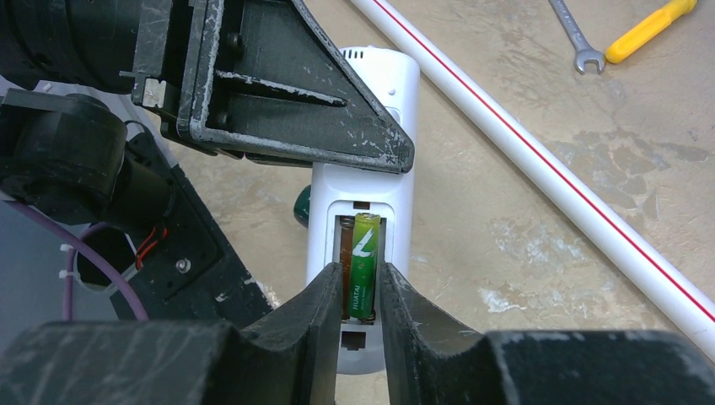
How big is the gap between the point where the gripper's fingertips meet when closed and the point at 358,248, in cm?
1.0

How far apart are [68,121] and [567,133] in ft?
1.269

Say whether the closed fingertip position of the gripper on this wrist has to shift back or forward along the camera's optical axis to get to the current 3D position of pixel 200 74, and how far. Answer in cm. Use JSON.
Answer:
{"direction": "back", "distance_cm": 2.3}

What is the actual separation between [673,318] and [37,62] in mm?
368

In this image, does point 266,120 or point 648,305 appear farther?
point 648,305

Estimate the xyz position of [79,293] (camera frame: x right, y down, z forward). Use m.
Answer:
(-0.287, 0.086, 0.365)

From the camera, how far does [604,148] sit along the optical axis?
295 mm

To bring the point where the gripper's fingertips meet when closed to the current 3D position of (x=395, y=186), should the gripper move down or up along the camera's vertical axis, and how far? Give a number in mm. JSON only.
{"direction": "up", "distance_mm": 35}

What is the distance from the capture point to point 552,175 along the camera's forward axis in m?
0.273

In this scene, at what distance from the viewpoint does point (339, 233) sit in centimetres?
15.6

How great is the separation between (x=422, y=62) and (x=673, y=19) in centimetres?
21.3

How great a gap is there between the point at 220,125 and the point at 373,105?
5.8 centimetres

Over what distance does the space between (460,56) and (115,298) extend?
411mm

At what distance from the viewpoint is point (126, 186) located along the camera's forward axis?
316 mm

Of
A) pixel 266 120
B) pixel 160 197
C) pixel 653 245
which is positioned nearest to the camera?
pixel 266 120

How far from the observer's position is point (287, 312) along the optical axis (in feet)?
0.295

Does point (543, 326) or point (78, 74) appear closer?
point (78, 74)

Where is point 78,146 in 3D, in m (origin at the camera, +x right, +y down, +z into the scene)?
(-0.207, -0.044, 0.262)

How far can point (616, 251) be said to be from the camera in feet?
0.814

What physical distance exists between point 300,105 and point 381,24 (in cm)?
27.7

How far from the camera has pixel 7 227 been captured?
421 mm

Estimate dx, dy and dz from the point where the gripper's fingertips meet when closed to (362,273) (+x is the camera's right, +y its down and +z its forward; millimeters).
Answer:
(1, 1, 1)

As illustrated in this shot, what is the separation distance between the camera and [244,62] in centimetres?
14.1

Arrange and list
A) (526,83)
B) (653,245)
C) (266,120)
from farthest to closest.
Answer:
1. (526,83)
2. (653,245)
3. (266,120)

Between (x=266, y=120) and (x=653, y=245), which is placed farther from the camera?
(x=653, y=245)

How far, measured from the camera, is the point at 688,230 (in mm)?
260

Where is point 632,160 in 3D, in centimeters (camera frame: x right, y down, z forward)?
(21.2, -3.7, 28.6)
